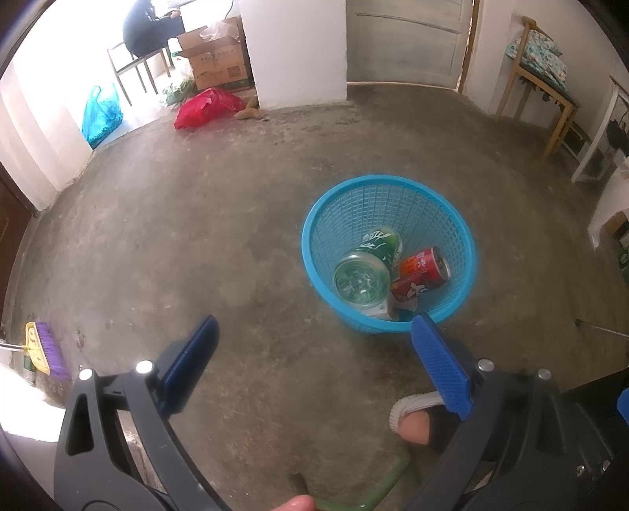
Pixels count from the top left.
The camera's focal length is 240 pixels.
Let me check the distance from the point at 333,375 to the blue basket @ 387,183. 0.358 meters
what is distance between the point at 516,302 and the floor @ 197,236 0.862 meters
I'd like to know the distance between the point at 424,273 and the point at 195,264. 0.510 meters
